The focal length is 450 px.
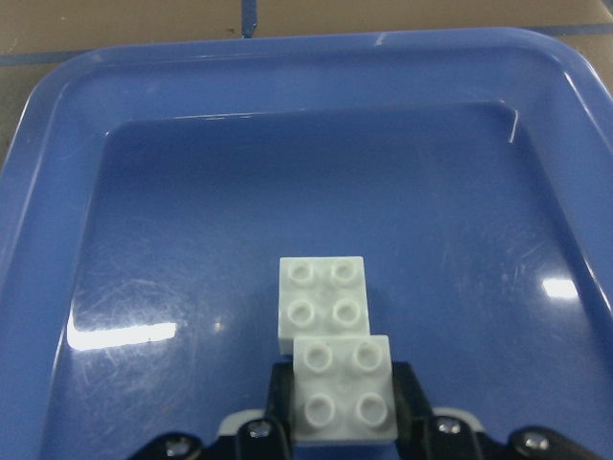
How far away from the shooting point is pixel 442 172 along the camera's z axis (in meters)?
0.22

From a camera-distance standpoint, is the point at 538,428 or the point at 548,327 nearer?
the point at 538,428

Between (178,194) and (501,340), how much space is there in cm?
15.4

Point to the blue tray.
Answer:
[192,192]

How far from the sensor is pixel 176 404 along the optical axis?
0.529 ft

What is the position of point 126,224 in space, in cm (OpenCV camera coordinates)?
(-8.2, -0.2, 20.2)

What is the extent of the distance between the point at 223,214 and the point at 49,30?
191 millimetres

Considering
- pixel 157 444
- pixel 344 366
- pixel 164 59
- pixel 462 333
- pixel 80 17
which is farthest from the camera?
pixel 80 17

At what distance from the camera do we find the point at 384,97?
0.24m

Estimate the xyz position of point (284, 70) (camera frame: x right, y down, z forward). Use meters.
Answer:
(-0.012, -0.080, 0.223)

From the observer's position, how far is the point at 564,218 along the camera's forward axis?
201 mm

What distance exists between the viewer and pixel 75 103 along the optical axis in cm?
21.3

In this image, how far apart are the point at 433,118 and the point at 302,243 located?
0.337ft

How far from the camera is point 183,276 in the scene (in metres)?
0.19

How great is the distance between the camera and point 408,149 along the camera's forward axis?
22.4cm

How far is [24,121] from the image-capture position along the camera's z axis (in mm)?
196

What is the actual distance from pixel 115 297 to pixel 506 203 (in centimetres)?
17.7

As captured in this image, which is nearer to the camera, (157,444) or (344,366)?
(157,444)
